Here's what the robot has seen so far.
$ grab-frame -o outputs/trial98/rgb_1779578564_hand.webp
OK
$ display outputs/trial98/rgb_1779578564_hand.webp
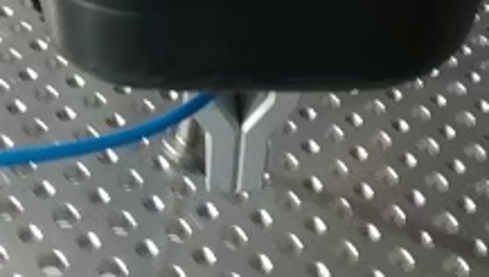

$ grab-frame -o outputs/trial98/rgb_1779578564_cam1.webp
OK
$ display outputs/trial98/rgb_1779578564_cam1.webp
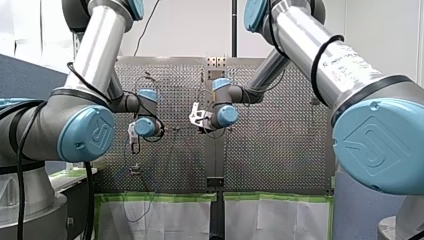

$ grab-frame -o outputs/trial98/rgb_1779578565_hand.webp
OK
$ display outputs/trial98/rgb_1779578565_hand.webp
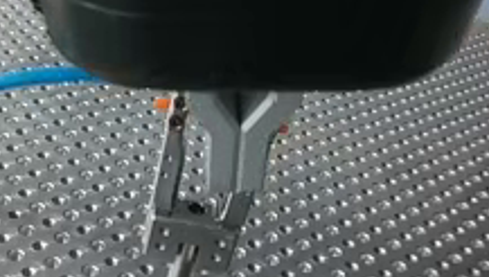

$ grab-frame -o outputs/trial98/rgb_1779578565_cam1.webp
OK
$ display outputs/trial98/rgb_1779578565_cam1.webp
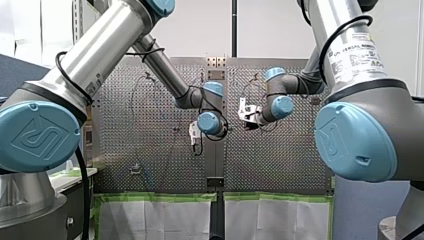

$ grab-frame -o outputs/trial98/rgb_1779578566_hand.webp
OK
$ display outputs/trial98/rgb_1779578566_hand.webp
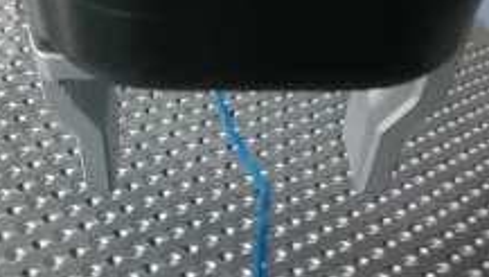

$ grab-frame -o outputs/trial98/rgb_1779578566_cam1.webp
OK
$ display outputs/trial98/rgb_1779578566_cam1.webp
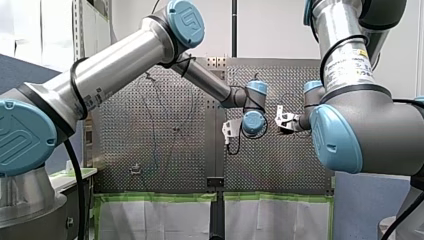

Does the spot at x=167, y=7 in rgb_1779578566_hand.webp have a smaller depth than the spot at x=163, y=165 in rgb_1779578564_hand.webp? yep
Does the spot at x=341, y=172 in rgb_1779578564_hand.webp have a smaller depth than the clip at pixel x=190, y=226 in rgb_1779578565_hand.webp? nope
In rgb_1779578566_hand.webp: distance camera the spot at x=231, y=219 0.409 meters
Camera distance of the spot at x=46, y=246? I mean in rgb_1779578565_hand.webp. 0.368 meters
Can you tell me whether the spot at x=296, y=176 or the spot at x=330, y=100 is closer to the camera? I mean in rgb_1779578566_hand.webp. the spot at x=296, y=176
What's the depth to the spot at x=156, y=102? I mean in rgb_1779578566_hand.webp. 0.483 meters
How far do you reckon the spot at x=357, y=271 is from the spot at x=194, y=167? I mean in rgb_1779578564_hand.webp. 0.070 meters
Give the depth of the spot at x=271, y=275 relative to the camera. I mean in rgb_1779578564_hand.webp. 0.234 meters
